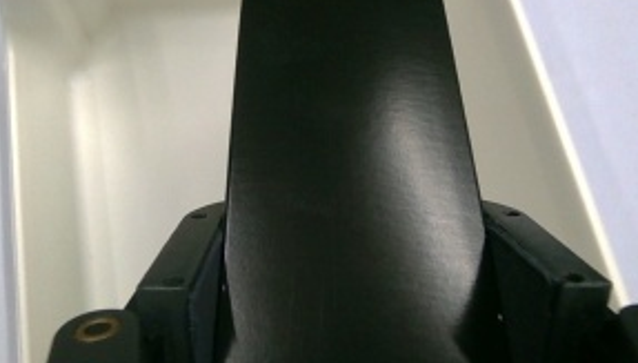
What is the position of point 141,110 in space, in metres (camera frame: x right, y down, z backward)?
(-0.086, -0.034, -0.235)

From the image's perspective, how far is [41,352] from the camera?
17.8 cm

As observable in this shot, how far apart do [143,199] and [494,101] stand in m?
0.165

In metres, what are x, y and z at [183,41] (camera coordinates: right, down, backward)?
(-0.070, -0.072, -0.251)

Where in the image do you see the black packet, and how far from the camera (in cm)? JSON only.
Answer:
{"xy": [341, 103], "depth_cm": 9.9}

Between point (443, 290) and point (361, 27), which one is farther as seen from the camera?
point (361, 27)

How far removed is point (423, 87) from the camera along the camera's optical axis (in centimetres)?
10.3

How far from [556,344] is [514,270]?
0.013 m

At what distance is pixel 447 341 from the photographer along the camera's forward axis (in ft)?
0.265

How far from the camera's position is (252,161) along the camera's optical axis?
9.3cm

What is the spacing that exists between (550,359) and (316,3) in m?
0.090

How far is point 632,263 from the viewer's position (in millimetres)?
277

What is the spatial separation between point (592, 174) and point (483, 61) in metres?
0.122

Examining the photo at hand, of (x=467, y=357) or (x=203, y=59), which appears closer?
(x=467, y=357)

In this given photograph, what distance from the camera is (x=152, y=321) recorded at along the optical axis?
0.069m

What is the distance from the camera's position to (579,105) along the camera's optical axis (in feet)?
0.996

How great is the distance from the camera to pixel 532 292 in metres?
0.074

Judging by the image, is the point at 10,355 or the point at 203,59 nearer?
the point at 10,355
